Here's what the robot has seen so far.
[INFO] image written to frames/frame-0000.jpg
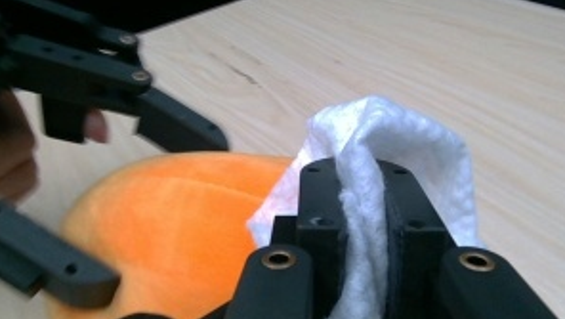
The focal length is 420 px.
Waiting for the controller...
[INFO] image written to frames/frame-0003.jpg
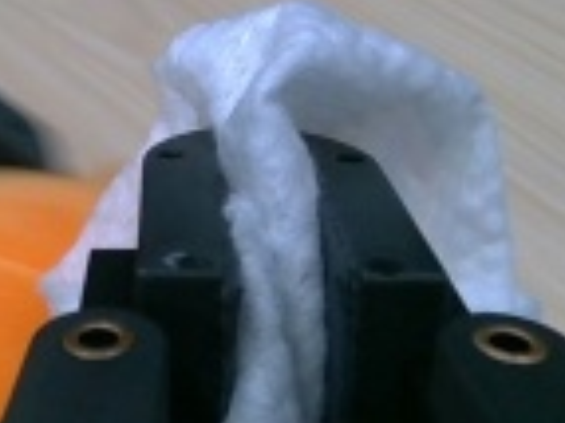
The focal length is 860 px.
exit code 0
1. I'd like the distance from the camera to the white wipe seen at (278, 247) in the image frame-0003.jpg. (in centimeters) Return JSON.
{"estimate_cm": 9.0}
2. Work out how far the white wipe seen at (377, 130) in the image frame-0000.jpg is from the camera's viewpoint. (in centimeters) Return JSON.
{"estimate_cm": 10.5}
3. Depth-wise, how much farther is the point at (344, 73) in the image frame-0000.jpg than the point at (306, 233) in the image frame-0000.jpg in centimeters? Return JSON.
{"estimate_cm": 31.3}
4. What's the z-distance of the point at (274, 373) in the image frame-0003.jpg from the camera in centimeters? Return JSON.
{"estimate_cm": 8.2}
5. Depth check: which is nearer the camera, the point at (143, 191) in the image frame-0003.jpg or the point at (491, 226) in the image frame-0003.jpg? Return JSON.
{"estimate": "point at (143, 191) in the image frame-0003.jpg"}
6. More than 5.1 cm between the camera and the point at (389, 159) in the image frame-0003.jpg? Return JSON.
{"estimate": true}
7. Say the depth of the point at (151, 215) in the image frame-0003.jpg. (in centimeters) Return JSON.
{"estimate_cm": 8.3}
